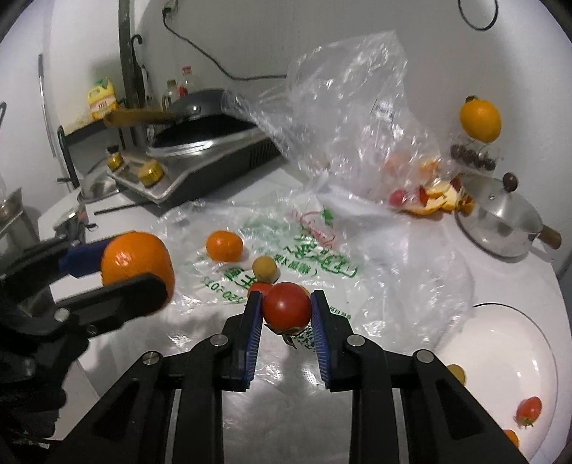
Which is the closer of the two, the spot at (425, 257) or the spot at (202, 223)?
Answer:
That would be the spot at (425, 257).
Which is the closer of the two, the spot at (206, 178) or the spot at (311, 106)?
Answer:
That would be the spot at (311, 106).
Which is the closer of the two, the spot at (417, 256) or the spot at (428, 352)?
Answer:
That would be the spot at (428, 352).
